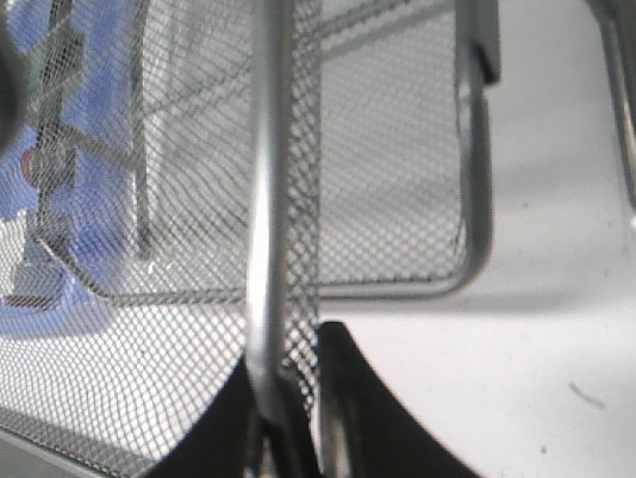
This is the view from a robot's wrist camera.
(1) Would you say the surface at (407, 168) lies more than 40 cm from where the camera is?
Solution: No
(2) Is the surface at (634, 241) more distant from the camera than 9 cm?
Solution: Yes
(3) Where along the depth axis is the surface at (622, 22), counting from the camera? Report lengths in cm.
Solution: About 16.1 cm
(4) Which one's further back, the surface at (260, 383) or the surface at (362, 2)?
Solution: The surface at (362, 2)
